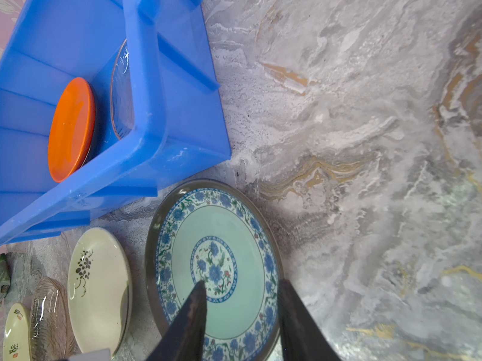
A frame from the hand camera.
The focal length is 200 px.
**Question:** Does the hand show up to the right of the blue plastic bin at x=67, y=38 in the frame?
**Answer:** yes

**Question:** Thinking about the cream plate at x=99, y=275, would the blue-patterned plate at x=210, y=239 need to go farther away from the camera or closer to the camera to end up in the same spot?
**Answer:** farther

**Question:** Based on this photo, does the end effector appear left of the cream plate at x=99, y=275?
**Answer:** no

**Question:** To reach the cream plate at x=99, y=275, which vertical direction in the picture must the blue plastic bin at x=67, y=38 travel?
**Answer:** down

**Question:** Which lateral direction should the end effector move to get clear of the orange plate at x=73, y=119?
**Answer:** right

